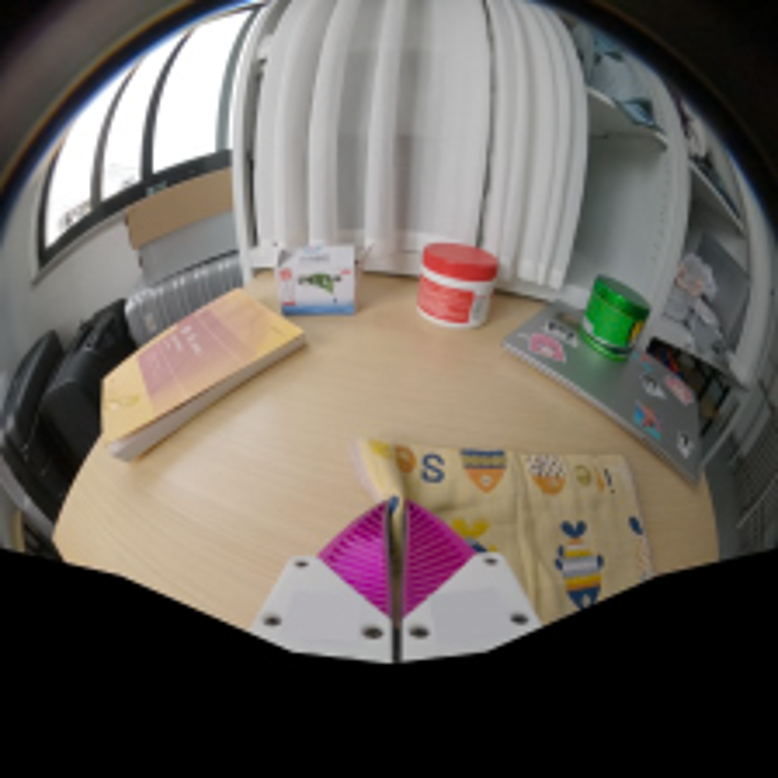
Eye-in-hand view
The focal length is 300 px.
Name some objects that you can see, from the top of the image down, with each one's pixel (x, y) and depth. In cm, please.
1. cardboard box: [206, 196]; 51.2 cm
2. white jar with red lid: [456, 279]; 32.5 cm
3. small white box: [310, 279]; 35.3 cm
4. gray suitcase: [164, 303]; 57.7 cm
5. green can: [613, 321]; 29.6 cm
6. yellow book: [230, 338]; 30.0 cm

